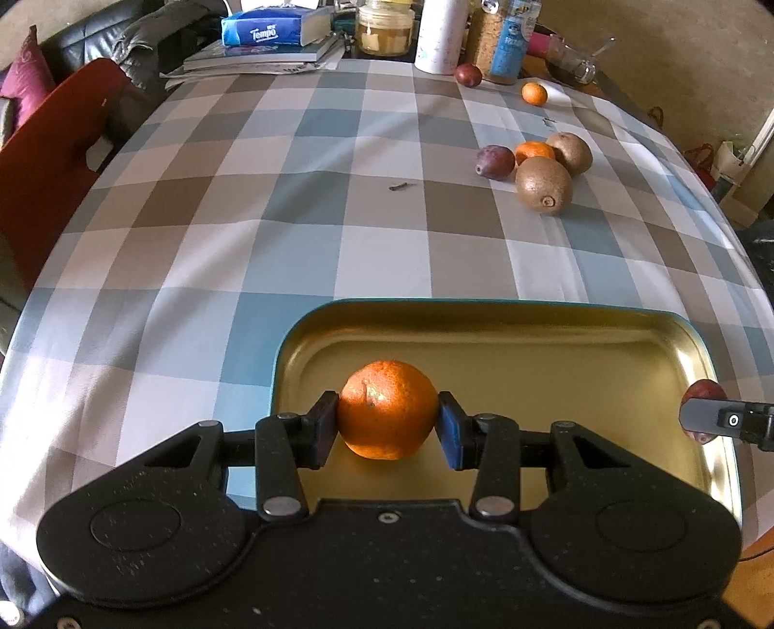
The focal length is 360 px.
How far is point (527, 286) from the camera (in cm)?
25.4
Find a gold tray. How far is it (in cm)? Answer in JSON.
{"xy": [617, 372], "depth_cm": 22.1}
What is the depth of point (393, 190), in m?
0.29
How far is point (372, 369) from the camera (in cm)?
14.0
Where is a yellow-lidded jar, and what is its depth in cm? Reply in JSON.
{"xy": [385, 22], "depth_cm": 41.9}
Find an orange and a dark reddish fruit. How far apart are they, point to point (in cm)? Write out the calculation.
Orange: at (388, 402), depth ≈ 13.1 cm
Dark reddish fruit: at (496, 162), depth ≈ 29.3 cm
Offset across the image ≈ 19.3 cm
Depth offset = 29.3 − 13.1 = 16.2 cm
Total distance = √(offset across the image² + depth offset²) = √(19.3² + 16.2²) = 25.2 cm
